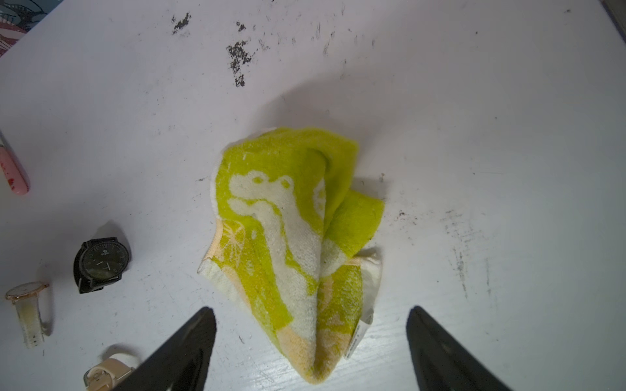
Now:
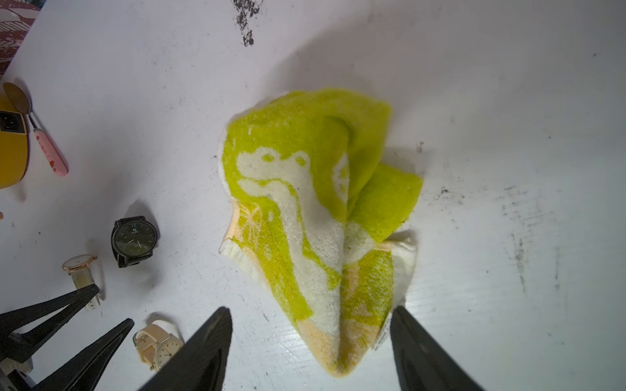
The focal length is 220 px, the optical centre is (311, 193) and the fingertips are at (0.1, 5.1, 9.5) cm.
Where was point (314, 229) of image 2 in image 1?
[296, 241]
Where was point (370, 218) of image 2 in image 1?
[343, 235]
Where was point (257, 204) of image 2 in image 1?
[241, 224]
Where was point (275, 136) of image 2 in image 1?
[266, 162]
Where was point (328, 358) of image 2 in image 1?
[305, 364]
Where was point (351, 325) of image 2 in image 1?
[326, 334]
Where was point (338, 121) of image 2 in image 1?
[317, 153]
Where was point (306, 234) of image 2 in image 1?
[289, 245]
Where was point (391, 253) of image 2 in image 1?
[360, 267]
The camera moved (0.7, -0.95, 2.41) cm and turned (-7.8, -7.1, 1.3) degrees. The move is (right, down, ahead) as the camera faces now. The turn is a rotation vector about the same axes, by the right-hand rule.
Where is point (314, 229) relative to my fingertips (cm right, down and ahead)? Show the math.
Match in image 1: (296, 241)
Lens distortion: small
Corrected for the turn = (296, 241) rotated by (7.8, 7.1, -1.3) degrees = (324, 210)
Parallax in y = 210 - 229 = -19 px
Pixels from centre = 210 - 193 = 17 px
Depth = (focal length × move down - pixels from centre × move ahead) / parallax = (220 × (-0.95) - 17 × 2.41) / (-19) = (-209 - 40.97) / (-19) = -249.97 / (-19) = 13.2 cm
Right of the camera ≈ 0.2 cm
Down from the camera ≈ 2.0 cm
From the fingertips = (right, down, depth) - fingertips = (0.2, 2.0, 13.2) - (0.1, 5.1, 9.5) = (0.1, -3.1, 3.7) cm
If I closed now, would that point be between the fingertips? no
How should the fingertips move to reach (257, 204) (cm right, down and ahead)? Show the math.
Match in image 1: (241, 224)
Lens distortion: small
Corrected for the turn = (241, 224) rotated by (7.8, 7.1, -1.3) degrees = (271, 195)
Parallax in x = 271 - 257 = 14 px
Pixels from centre = 271 - 311 = -40 px
Depth = (focal length × move right - pixels from centre × move ahead) / parallax = (220 × 0.7 - (-40) × 2.41) / 14 = (154 - (-96.4)) / 14 = 250.4 / 14 = 17.9 cm
Right of the camera = (x - centre x) × depth / focal length = (257 - 311) × 17.9 / 220 = -4.4 cm
Down from the camera = (y - centre y) × depth / focal length = (204 - 193) × 17.9 / 220 = 0.9 cm
From the fingertips = (right, down, depth) - fingertips = (-4.4, 0.9, 17.9) - (0.1, 5.1, 9.5) = (-4.5, -4.2, 8.4) cm
If I closed now, would that point be between the fingertips? no
